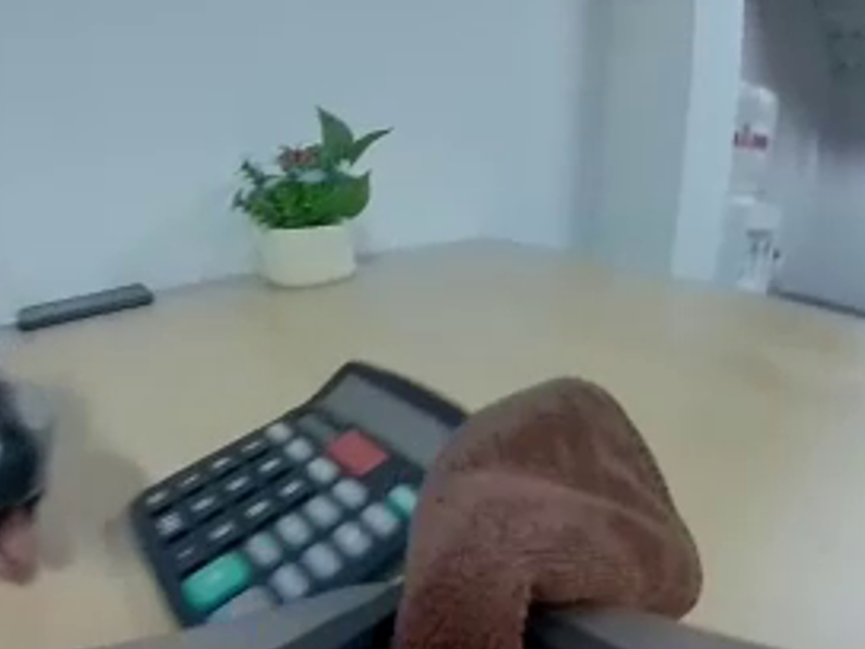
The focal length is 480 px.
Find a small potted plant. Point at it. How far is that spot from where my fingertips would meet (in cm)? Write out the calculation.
Where the fingertips would meet: at (426, 564), depth ≈ 10.7 cm
Small potted plant: at (303, 211), depth ≈ 59.0 cm
Forward = object depth − fingertip depth = 59.0 − 10.7 = 48.3 cm
Right of the fingertips ≈ -18.9 cm
Down from the fingertips ≈ -21.8 cm
Straight-line distance = √(forward² + right² + down²) = √(48.3² + (-18.9)² + (-21.8)²) = 56.3 cm
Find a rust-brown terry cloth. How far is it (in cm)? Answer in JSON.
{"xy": [542, 504], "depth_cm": 9.9}
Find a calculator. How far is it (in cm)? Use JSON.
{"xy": [303, 504], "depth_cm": 19.3}
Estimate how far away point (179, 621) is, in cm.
14.7
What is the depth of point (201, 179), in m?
0.612
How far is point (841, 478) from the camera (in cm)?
25.5
